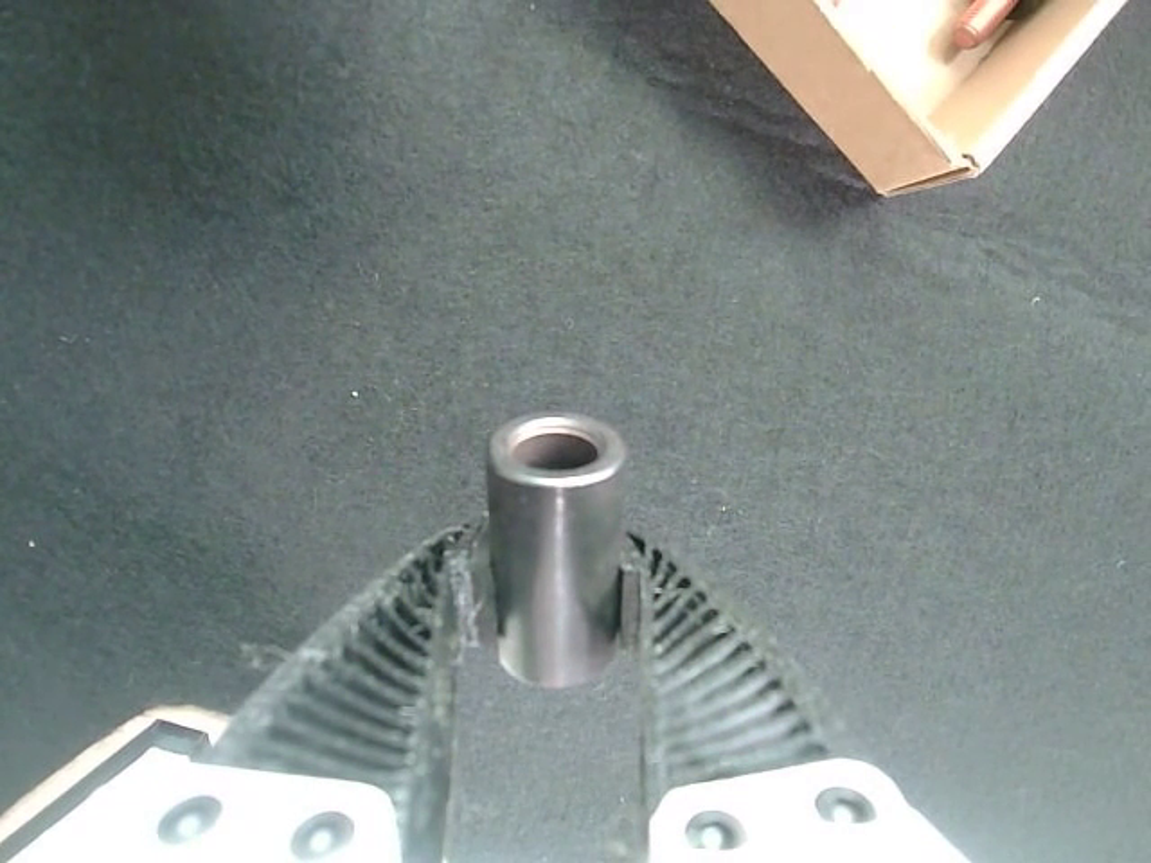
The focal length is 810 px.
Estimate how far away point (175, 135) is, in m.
0.206
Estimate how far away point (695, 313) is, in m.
0.239
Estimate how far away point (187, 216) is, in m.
0.208
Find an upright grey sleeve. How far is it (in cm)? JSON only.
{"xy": [554, 542], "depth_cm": 11.2}
